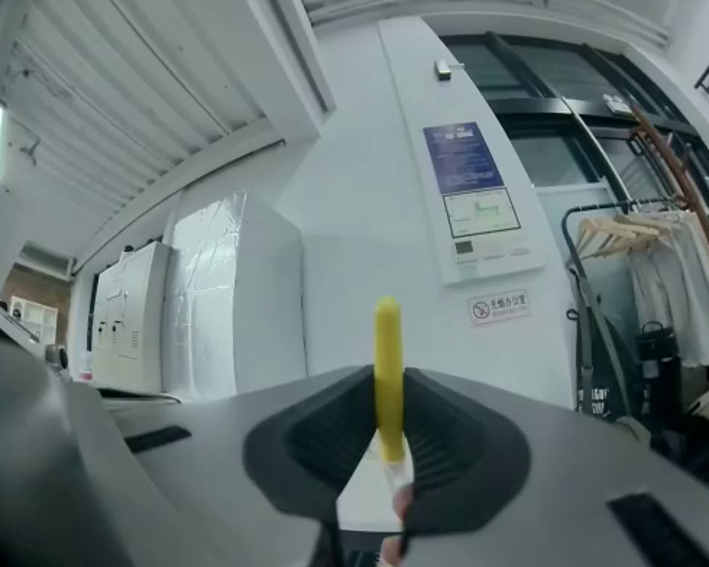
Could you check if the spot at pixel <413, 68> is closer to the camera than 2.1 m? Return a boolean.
true

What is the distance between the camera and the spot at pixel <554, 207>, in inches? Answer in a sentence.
From the viewpoint of this photo, the spot at pixel <554, 207> is 38.6 in away.

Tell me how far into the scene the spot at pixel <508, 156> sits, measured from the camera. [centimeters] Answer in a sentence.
Seen from the camera, the spot at pixel <508, 156> lies at a depth of 78.7 cm.

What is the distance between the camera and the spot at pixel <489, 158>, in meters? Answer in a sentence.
Along the camera's viewing axis, the spot at pixel <489, 158> is 0.815 m out.

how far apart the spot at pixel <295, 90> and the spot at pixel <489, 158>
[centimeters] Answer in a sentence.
The 3D distance between the spot at pixel <295, 90> and the spot at pixel <489, 158> comes to 108.5 cm.

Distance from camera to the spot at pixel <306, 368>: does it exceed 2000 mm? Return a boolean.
false

